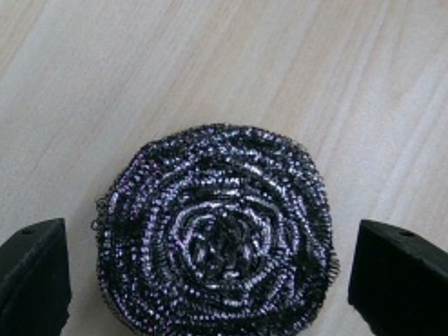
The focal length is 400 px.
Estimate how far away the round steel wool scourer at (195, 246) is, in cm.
9.2
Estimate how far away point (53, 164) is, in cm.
12.6
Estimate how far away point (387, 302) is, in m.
0.085
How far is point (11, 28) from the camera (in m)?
0.130
